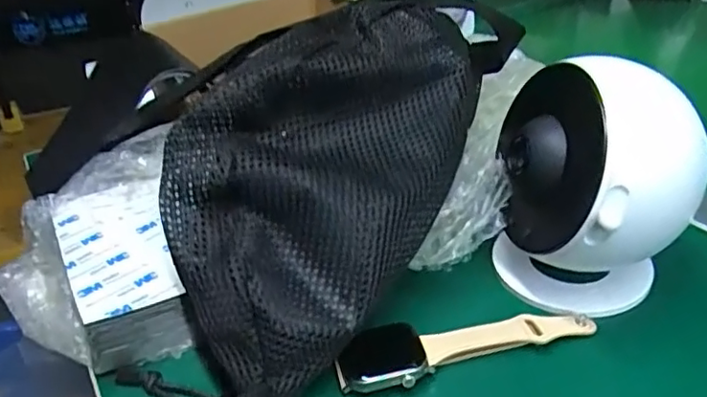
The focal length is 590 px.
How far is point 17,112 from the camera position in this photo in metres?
1.874

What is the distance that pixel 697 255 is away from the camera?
0.332 meters

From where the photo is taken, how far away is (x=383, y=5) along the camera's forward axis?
363 mm

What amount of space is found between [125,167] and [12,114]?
1805mm

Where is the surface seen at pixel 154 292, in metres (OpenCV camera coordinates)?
(-0.102, 0.048, 0.302)

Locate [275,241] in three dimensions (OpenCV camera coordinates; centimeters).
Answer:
(-3.7, 2.0, 27.9)

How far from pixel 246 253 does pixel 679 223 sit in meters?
0.206

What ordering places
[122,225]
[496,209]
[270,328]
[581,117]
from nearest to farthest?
[270,328] < [581,117] < [496,209] < [122,225]

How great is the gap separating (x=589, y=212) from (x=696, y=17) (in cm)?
70.4

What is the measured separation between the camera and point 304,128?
12.42 inches

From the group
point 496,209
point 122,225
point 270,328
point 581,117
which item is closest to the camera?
point 270,328

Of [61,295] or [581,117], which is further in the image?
[61,295]

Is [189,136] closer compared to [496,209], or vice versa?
[189,136]

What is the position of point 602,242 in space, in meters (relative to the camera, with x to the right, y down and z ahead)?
(0.114, 0.020, 0.275)

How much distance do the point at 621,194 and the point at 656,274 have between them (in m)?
0.095

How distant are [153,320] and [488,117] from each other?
10.36 inches

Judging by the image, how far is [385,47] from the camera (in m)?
0.342

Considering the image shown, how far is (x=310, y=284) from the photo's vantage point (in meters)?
0.276

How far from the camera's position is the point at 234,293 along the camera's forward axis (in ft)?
0.852

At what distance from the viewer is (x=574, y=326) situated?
0.999ft

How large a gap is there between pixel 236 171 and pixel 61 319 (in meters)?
0.145

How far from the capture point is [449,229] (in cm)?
33.3

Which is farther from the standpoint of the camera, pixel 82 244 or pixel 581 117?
pixel 82 244
